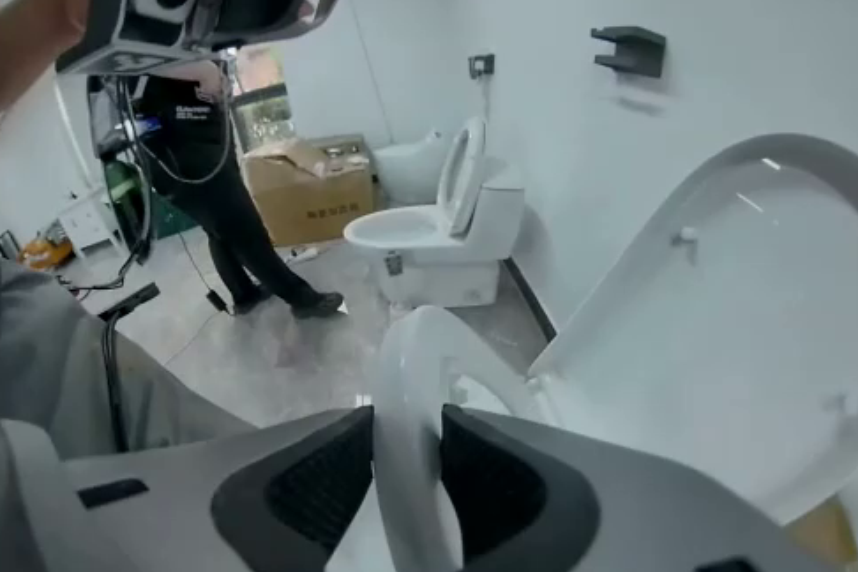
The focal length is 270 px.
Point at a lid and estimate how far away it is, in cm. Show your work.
Position in the image: (459, 182)
Endpoints: (446, 230), (478, 119)
Apparent size = sqrt((478 - 446)^2 + (230 - 119)^2) = 116 px
Actual size: about 42.6 cm
Depth = focal length * actual size / apparent size = 270 * 42.6 / 116 = 99.2 cm
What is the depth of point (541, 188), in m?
1.013
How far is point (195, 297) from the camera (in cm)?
141.5
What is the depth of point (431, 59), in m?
1.901
